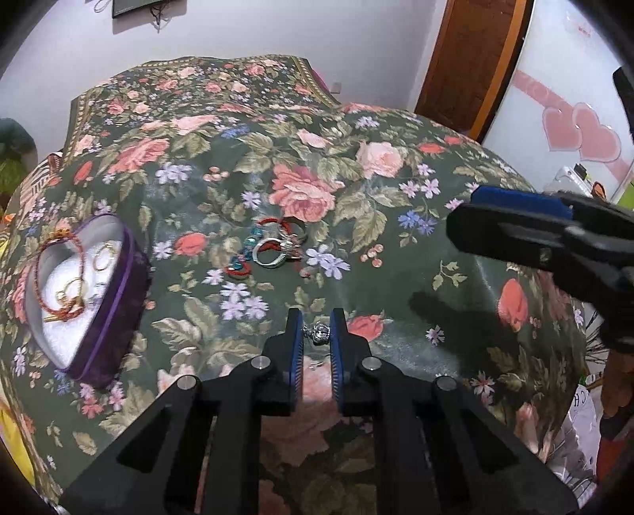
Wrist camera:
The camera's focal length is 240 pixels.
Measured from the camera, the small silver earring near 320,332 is 12.5cm away.
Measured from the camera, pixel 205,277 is 13.5cm away.
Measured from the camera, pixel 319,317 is 13.2cm away.
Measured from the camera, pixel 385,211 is 16.1cm away.
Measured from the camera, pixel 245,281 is 13.6cm away.
